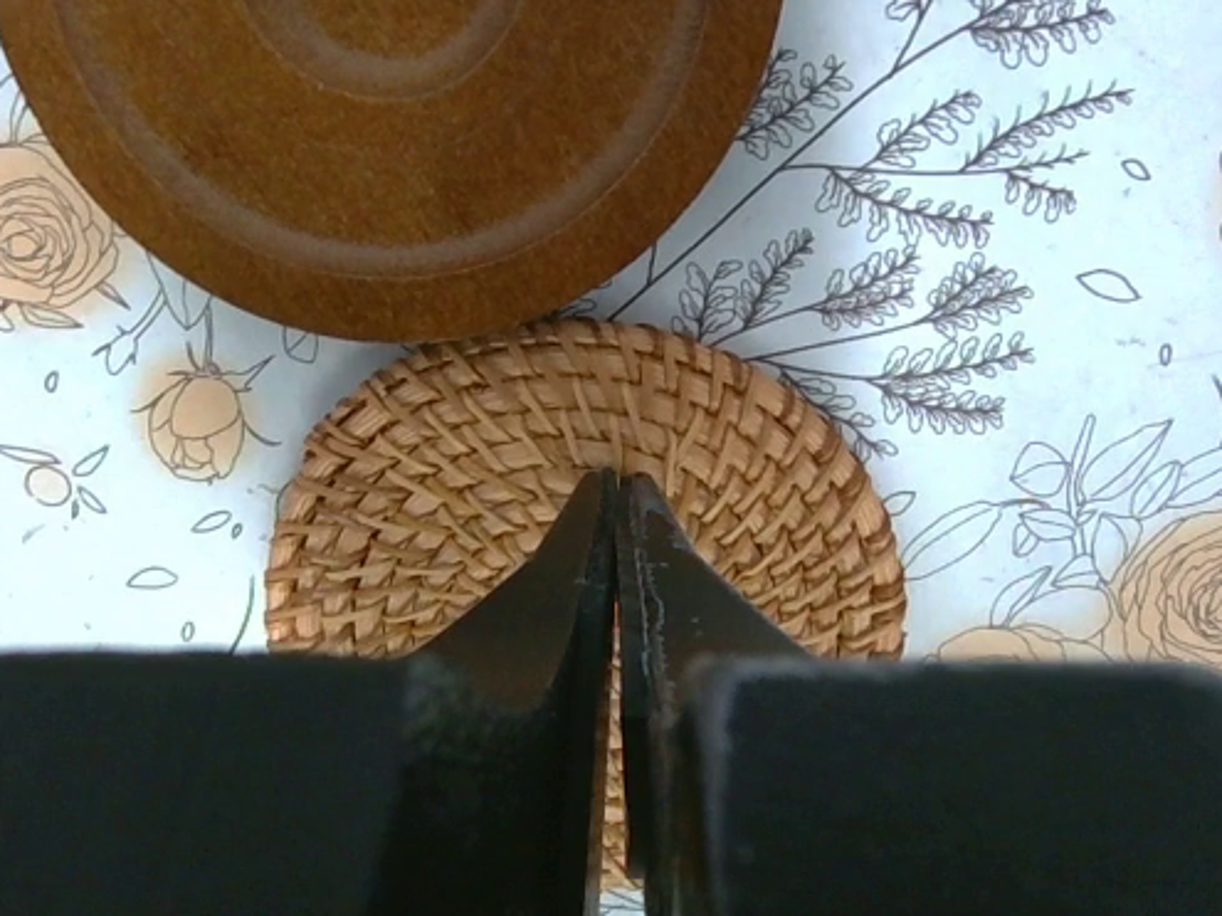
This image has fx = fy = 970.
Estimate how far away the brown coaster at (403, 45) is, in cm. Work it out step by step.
Real size: about 10.4 cm
Opposite edges: (8, 56), (766, 56)
Size in pixels = 766 - 8 = 758 px
Distance from the camera = focal length * real size / size in pixels = 970 * 10.4 / 758 = 13.3 cm
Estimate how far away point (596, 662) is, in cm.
7.8
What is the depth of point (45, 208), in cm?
15.0
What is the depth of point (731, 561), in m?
0.157
